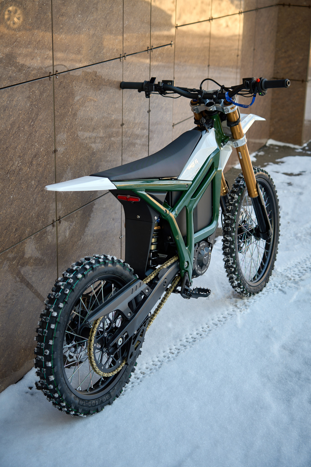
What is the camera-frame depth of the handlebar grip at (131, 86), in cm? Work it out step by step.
Opposite edges: (120, 85), (143, 86)
True size across the view ≈ 10.6 cm
Size in pixels = √((143 - 120)² + (86 - 85)²) = 23 px
Focal length ≈ 760 px
Distance = focal length × true size / size in pixels = 760 × 10.6 / 23 = 350.3 cm
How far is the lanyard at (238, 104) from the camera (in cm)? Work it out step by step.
Opposite edges: (225, 98), (254, 100)
True size across the view ≈ 12.6 cm
Size in pixels = √((254 - 225)² + (100 - 98)²) = 29 px
Distance = focal length × true size / size in pixels = 760 × 12.6 / 29 = 330.2 cm
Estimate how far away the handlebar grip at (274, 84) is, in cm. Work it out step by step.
Opposite edges: (262, 84), (290, 82)
True size across the view ≈ 11.5 cm
Size in pixels = √((290 - 262)² + (84 - 82)²) = 28 px
Distance = focal length × true size / size in pixels = 760 × 11.5 / 28 = 312.1 cm
